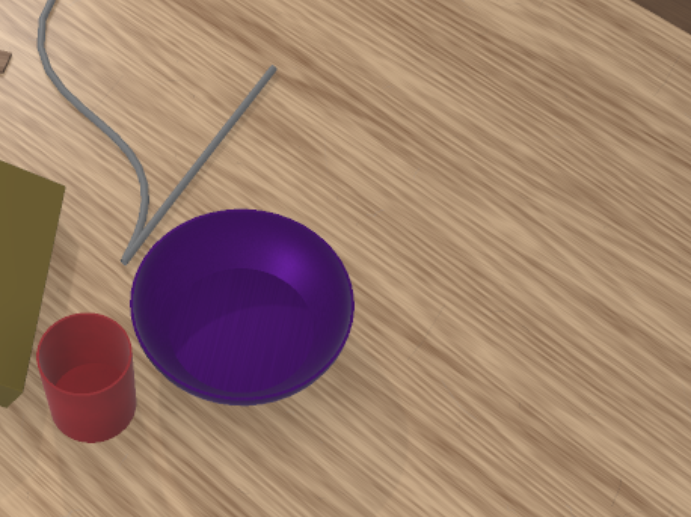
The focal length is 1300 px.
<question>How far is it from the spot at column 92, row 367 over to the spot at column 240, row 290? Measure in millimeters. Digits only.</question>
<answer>97</answer>
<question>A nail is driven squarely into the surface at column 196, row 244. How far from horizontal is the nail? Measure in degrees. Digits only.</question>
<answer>32</answer>
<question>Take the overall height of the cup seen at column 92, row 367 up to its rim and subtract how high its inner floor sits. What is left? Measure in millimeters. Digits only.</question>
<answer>52</answer>
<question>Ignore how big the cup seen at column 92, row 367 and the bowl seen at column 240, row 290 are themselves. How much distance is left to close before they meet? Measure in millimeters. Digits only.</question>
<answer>7</answer>
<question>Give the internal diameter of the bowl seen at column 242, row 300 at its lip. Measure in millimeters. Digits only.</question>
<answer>120</answer>
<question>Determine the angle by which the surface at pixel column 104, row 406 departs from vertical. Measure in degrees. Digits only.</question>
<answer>1</answer>
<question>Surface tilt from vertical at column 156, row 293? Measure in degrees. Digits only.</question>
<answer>38</answer>
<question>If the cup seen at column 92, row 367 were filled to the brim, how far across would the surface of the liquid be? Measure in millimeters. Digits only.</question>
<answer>47</answer>
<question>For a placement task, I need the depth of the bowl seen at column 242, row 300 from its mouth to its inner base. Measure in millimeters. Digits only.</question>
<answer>31</answer>
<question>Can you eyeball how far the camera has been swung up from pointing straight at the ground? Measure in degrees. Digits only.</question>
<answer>34</answer>
